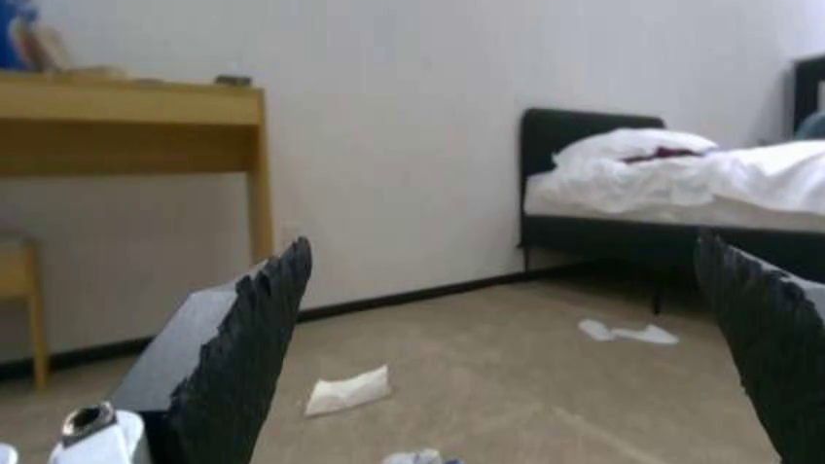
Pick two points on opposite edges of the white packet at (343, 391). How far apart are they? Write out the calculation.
Actual size ≈ 25.4 cm
Edges: (306, 400), (389, 381)
Apparent size = √((389 - 306)² + (400 - 381)²) = 85 px
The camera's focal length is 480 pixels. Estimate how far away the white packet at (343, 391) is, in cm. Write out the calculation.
Distance = focal length × actual size / apparent size = 480 × 25.4 / 85 = 143.4 cm
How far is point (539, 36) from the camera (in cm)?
307.8
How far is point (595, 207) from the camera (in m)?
2.53
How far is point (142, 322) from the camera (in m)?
2.05
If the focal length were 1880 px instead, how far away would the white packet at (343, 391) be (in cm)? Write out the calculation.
Distance = focal length × actual size / apparent size = 1880 × 25.4 / 85 = 561.8 cm
